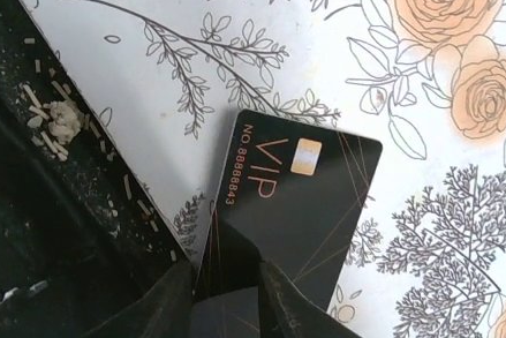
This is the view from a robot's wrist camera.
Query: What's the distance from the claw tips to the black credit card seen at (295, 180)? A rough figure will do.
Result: 38 millimeters.
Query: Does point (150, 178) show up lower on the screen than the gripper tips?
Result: No.
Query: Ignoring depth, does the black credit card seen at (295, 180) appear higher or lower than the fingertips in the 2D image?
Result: Higher.
